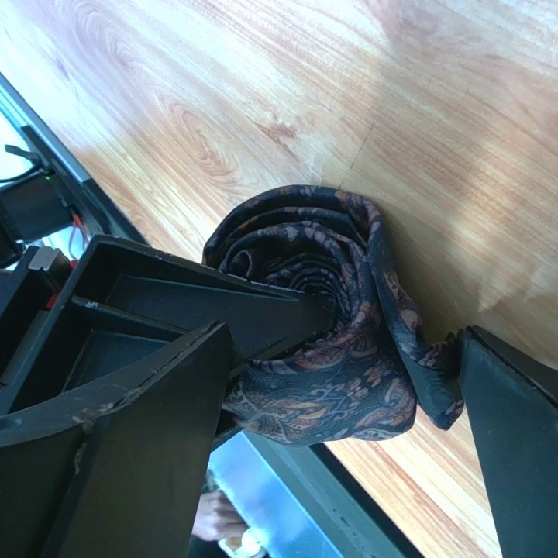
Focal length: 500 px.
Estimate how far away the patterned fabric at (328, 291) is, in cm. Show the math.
Physical span ~ 8.1 cm
Opposite edges: (314, 186), (349, 436)
Span in the image = sqrt((349 - 314)**2 + (436 - 186)**2) = 252 px
Depth = focal length * physical span / span in the image = 500 * 8.1 / 252 = 16.1 cm
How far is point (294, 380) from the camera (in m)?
0.143
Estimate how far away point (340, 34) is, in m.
0.131
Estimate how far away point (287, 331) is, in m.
0.155
